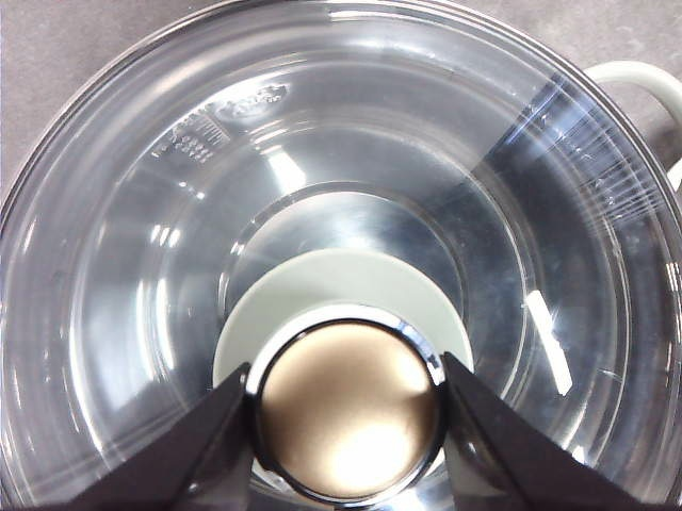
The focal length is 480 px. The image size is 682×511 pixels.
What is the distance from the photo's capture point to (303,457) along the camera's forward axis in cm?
10.6

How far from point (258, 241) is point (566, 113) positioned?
163 millimetres

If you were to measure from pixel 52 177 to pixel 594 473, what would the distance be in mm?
169

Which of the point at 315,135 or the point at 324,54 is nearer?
the point at 324,54

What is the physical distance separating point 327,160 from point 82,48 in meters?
0.174

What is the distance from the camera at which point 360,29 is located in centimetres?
16.4

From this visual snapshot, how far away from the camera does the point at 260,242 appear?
26.5 centimetres

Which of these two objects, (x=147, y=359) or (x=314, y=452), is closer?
(x=314, y=452)

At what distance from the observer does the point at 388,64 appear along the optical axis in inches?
6.93

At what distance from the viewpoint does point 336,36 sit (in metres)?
0.166

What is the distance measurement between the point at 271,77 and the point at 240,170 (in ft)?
0.207

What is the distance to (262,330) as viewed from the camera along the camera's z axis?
0.407ft

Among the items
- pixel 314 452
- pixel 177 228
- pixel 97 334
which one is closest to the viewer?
pixel 314 452

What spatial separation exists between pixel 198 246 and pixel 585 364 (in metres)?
0.186

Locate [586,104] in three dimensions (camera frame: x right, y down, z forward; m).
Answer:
(0.078, -0.050, 0.163)

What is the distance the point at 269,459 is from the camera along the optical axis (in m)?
0.106

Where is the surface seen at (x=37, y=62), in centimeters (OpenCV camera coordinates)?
(-19.2, -11.7, 29.3)

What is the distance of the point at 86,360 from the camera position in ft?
0.622

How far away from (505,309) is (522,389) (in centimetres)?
4.1

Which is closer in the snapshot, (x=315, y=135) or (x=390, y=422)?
(x=390, y=422)

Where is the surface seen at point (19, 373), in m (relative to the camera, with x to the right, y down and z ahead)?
(-0.116, 0.041, 0.168)

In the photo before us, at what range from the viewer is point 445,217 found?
0.265 m

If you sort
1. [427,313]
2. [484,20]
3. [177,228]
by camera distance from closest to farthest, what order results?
[427,313] < [484,20] < [177,228]
